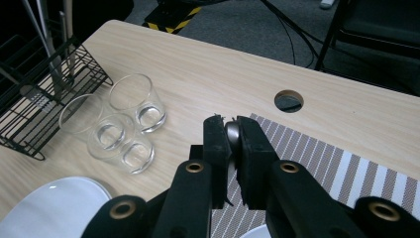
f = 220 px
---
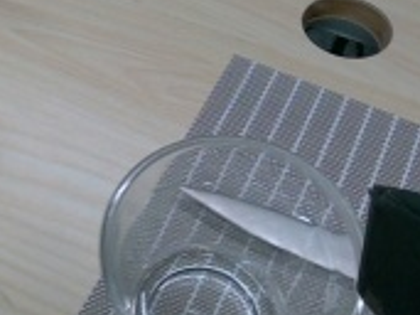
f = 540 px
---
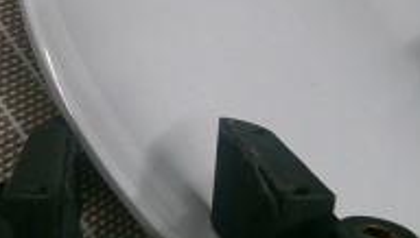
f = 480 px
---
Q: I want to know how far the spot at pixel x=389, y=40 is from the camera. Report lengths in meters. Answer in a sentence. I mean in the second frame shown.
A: From the lens, the spot at pixel x=389, y=40 is about 0.328 m away.
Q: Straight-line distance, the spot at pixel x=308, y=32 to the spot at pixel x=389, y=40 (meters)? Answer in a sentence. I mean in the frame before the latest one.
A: A string stretched from the spot at pixel x=308, y=32 to the spot at pixel x=389, y=40 would measure 0.044 m.
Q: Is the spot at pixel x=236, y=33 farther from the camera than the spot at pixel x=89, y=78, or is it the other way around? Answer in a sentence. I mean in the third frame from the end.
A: Comparing the spot at pixel x=236, y=33 with the spot at pixel x=89, y=78, the object at greater depth is the spot at pixel x=236, y=33.
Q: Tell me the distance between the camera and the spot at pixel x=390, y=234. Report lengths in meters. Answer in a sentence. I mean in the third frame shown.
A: From where the picture was taken, the spot at pixel x=390, y=234 is about 0.075 m away.
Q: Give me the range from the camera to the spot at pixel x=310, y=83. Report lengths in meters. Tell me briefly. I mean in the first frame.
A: The depth of the spot at pixel x=310, y=83 is 0.394 m.
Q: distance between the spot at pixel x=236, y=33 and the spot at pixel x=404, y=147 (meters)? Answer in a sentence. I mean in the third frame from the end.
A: The 3D distance between the spot at pixel x=236, y=33 and the spot at pixel x=404, y=147 comes to 1.299 m.
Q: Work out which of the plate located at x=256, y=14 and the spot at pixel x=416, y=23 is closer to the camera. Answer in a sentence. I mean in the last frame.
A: The plate located at x=256, y=14 and the spot at pixel x=416, y=23 differ in depth, and the closer of them is the plate located at x=256, y=14.
